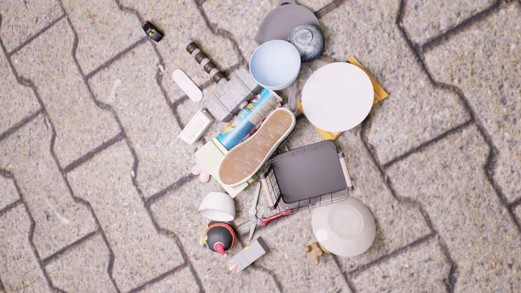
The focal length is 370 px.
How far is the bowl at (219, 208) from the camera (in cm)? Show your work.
Opposite edges: (198, 208), (235, 208)
True span ≈ 11.6 cm
Span in pixels = 235 - 198 = 37 px
Distance = focal length · true span / span in pixels = 370 · 11.6 / 37 = 116.0 cm
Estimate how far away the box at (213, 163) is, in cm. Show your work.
Opposite edges: (204, 144), (245, 187)
True span ≈ 18.6 cm
Span in pixels = √((245 - 204)² + (187 - 144)²) = 59 px
Distance = focal length · true span / span in pixels = 370 · 18.6 / 59 = 116.6 cm
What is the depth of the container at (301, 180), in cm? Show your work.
Opposite edges: (264, 190), (347, 167)
True span ≈ 25.0 cm
Span in pixels = √((347 - 264)² + (190 - 167)²) = 86 px
Distance = focal length · true span / span in pixels = 370 · 25.0 / 86 = 107.6 cm
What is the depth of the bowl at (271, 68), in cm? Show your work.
Opposite edges: (249, 64), (300, 64)
True span ≈ 15.1 cm
Span in pixels = 300 - 249 = 51 px
Distance = focal length · true span / span in pixels = 370 · 15.1 / 51 = 109.5 cm
